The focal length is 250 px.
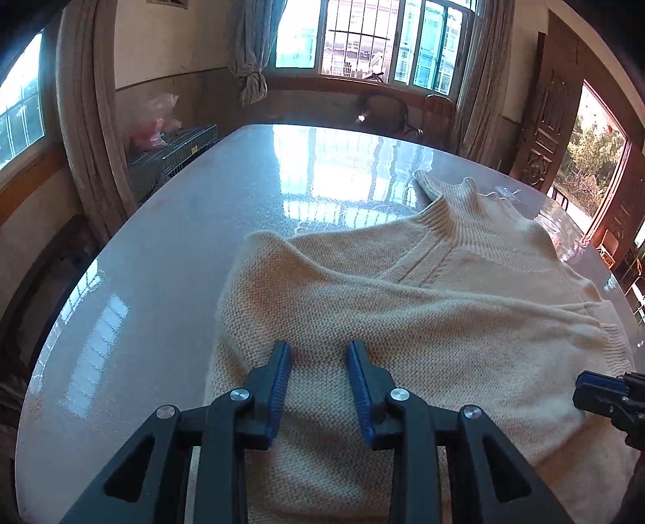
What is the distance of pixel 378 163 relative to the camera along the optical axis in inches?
14.77

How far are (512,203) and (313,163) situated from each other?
392 millimetres

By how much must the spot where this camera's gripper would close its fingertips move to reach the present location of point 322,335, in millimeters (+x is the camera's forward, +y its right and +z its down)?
(3, 3, -5)

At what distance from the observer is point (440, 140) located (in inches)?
81.45

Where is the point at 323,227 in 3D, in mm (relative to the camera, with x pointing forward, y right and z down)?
(238, 6, -52)

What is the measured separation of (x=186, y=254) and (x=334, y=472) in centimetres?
20.3

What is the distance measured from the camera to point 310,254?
0.187 metres

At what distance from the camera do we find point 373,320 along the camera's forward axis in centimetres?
14.2

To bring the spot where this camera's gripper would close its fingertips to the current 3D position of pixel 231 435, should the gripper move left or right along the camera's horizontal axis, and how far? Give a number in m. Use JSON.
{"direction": "left", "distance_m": 0.024}

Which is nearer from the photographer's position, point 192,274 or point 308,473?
point 308,473

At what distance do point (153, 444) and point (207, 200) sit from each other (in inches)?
10.70

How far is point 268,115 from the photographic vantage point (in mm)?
2018

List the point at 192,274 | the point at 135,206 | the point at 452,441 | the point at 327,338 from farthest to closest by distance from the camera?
the point at 135,206 → the point at 192,274 → the point at 327,338 → the point at 452,441

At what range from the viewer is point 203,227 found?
0.228 m

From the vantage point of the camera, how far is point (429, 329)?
139 millimetres

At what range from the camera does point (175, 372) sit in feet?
0.427

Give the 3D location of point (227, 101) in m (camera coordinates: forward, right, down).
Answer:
(1.850, -0.894, -1.765)

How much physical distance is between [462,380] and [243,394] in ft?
0.395

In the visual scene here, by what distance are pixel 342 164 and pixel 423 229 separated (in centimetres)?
19.5

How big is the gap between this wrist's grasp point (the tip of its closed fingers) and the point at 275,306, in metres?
0.033

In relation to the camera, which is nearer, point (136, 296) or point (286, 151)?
point (136, 296)

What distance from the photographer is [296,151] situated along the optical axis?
1.266 feet

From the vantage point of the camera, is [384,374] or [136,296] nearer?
[384,374]

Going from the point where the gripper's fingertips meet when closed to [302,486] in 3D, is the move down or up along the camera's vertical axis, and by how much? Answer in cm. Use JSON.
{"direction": "down", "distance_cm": 5.9}

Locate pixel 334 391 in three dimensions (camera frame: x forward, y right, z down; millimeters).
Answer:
(113, 8, 54)

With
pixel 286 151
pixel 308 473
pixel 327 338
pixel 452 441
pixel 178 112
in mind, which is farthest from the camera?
pixel 178 112

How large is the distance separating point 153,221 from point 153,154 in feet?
4.909
